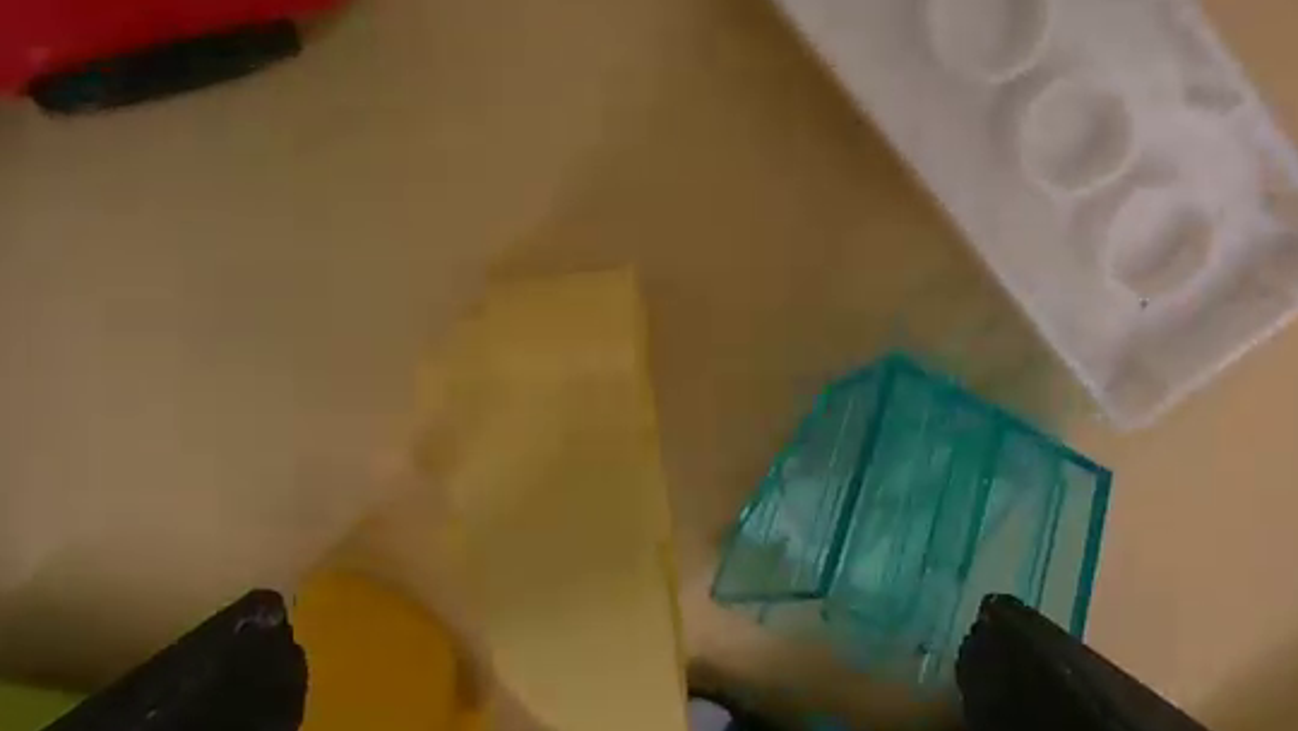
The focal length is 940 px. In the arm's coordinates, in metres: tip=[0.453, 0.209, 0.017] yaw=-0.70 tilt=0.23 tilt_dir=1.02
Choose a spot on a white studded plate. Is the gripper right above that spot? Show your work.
White studded plate: pixel (986, 22)
Going straight down, the gripper lands at: (627, 631)
Offset right in the picture ~ 0.039 m
Offset up in the picture ~ 0.061 m
Picture right, in the arm's axes = (cos(yaw), sin(yaw)) = (cos(-0.70), sin(-0.70)) = (0.765, -0.644)
Picture up, in the arm's axes = (-sin(yaw), cos(yaw)) = (0.644, 0.765)
Move = offset right * picture right + offset up * picture up = 0.039 * (0.765, -0.644) + 0.061 * (0.644, 0.765) = (0.069, 0.022) m
New position = tip + move = (0.453, 0.209) + (0.069, 0.022) = (0.522, 0.231) m
Length of the move = sqrt(0.069**2 + 0.022**2) = 0.072 m
Lined up (within 0.02 m)? 0.072 >= 0.02, so no
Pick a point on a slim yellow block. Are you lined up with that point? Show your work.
Slim yellow block: pixel (566, 527)
Going straight down, the gripper lands at: (627, 631)
Offset right in the picture ~ -0.006 m
Offset up in the picture ~ 0.012 m
Picture right, in the arm's axes = (cos(yaw), sin(yaw)) = (cos(-0.70), sin(-0.70)) = (0.765, -0.644)
Picture up, in the arm's axes = (-sin(yaw), cos(yaw)) = (0.644, 0.765)
Move = offset right * picture right + offset up * picture up = -0.006 * (0.765, -0.644) + 0.012 * (0.644, 0.765) = (0.003, 0.013) m
New position = tip + move = (0.453, 0.209) + (0.003, 0.013) = (0.456, 0.222) m
Length of the move = sqrt(0.003**2 + 0.013**2) = 0.013 m
Lined up (within 0.02 m)? 0.013 < 0.02, so yes
